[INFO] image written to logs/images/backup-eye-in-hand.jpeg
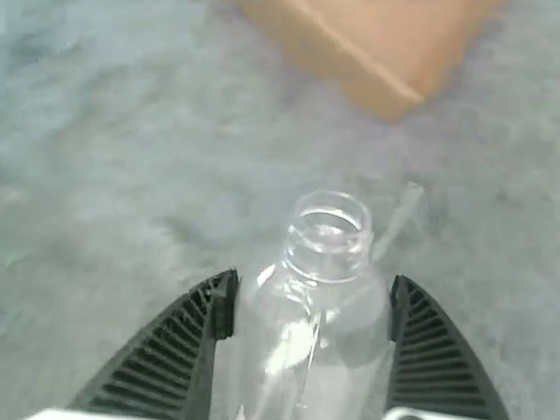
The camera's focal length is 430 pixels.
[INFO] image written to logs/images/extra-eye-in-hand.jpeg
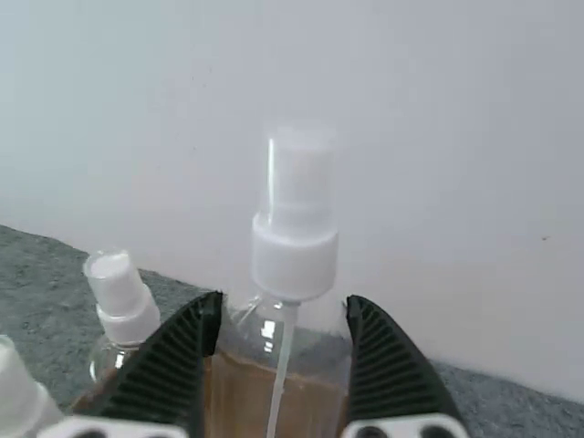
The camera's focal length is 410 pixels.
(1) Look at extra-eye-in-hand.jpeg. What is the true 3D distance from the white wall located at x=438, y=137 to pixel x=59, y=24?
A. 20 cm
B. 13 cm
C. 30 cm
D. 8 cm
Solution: C
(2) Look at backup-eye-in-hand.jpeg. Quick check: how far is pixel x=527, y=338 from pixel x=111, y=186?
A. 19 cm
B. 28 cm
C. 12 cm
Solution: B
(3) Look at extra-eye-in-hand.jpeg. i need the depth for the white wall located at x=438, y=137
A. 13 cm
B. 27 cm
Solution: B
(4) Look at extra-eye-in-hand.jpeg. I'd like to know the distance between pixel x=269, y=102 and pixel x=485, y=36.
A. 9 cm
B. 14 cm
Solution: B
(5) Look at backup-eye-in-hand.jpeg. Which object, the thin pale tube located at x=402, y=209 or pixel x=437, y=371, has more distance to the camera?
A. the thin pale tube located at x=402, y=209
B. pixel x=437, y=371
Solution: A
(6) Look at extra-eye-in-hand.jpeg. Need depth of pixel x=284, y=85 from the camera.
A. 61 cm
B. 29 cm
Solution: B
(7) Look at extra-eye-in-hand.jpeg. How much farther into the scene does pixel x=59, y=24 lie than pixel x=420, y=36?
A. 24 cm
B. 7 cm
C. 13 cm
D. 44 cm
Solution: B
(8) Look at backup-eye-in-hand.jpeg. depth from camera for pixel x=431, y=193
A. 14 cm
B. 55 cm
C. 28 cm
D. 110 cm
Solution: C
